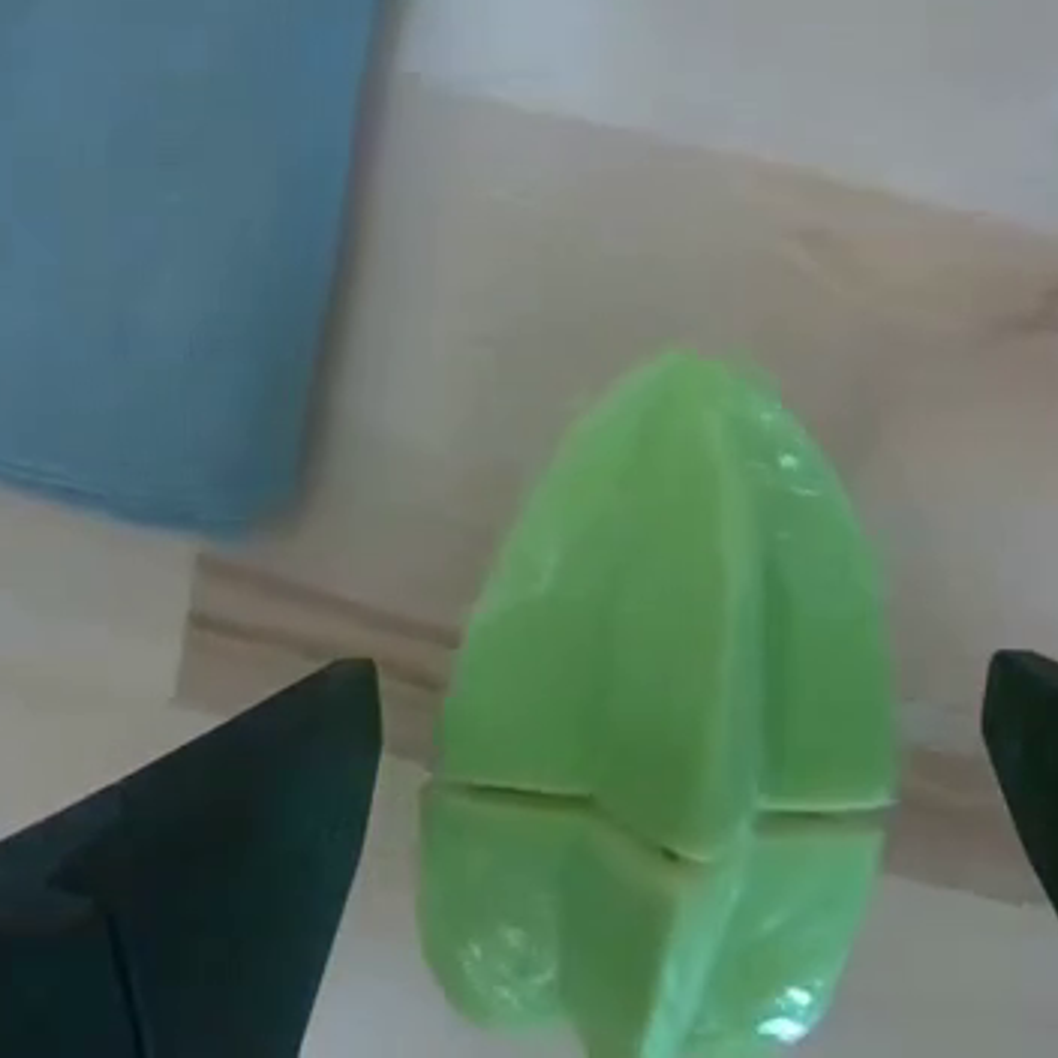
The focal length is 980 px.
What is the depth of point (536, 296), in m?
0.121
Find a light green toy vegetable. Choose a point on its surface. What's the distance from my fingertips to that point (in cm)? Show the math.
Where the fingertips would meet: pixel (689, 688), depth ≈ 10.9 cm
Light green toy vegetable: pixel (659, 791), depth ≈ 9.4 cm
Forward = object depth - fingertip depth = 9.4 - 10.9 = -1.5 cm
Right of the fingertips ≈ -0.4 cm
Down from the fingertips ≈ 0.8 cm
Total distance = sqrt(forward^2 + right^2 + down^2) = sqrt((-1.5)^2 + (-0.4)^2 + 0.8^2) = 1.7 cm
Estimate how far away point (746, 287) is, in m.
0.120
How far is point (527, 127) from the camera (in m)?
0.117
